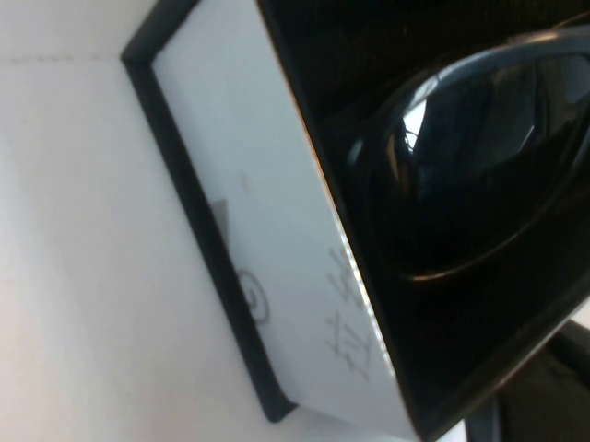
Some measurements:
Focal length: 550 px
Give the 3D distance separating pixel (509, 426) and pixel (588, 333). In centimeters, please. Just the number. 4.1
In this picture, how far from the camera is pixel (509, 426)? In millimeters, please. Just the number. 64
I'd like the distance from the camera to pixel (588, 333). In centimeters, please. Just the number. 9.5
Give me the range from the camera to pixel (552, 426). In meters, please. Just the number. 0.065
